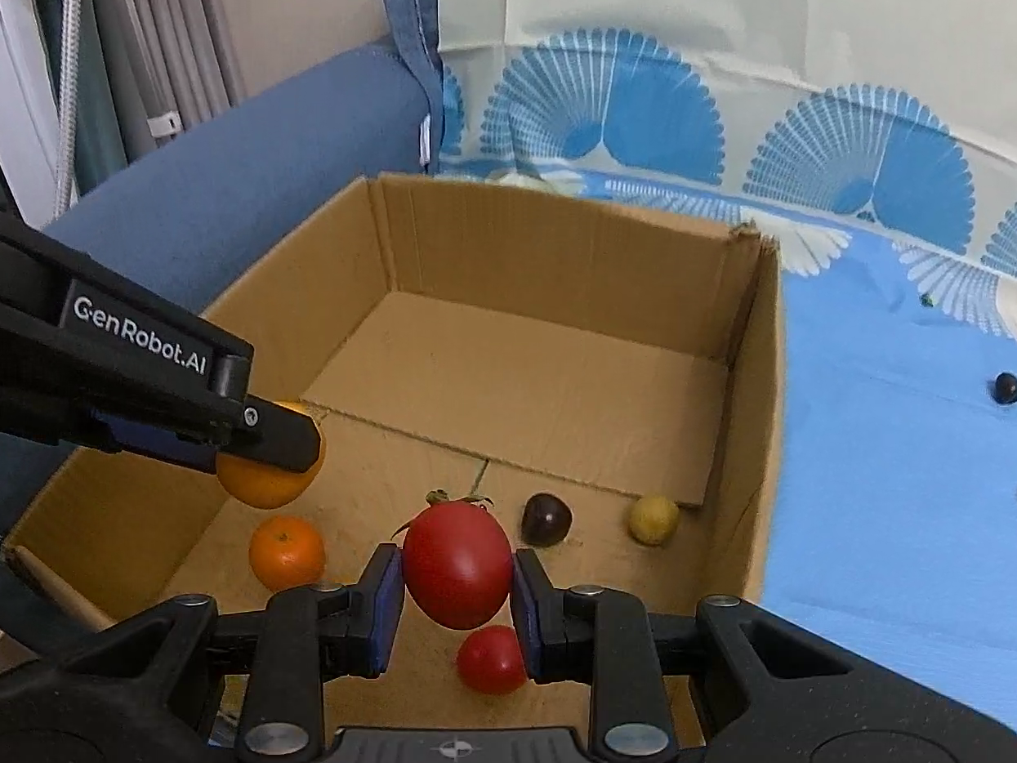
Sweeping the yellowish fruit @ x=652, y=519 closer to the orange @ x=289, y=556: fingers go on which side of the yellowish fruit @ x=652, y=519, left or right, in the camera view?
right

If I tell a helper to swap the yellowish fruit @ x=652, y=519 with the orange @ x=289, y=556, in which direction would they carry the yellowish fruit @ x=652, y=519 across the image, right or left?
left

